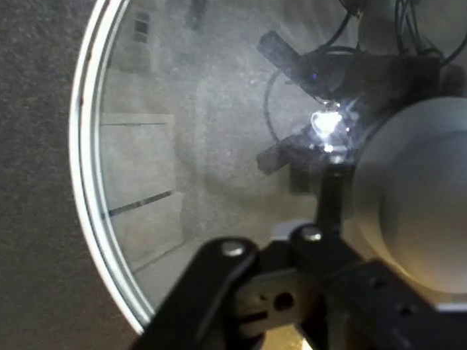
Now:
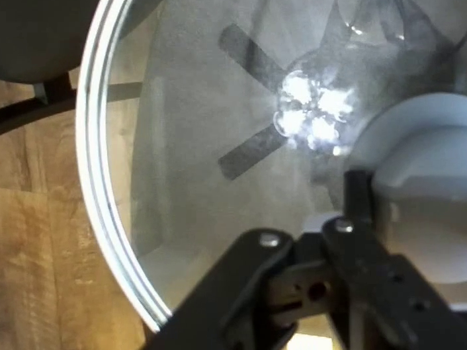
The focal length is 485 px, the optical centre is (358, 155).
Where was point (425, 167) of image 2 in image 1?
moved
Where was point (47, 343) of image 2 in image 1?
out of view
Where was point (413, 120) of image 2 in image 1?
moved
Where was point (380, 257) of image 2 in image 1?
on the gripper
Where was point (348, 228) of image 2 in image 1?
on the gripper
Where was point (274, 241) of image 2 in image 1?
on the gripper
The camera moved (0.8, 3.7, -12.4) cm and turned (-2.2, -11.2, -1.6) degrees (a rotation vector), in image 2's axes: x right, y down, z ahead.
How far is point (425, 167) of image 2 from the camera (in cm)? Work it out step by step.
In image 1: it moved, so can't triangulate
Depth ≈ 15.2 cm
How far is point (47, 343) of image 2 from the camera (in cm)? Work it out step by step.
In image 1: out of view, so can't triangulate
Depth ≈ 141.1 cm
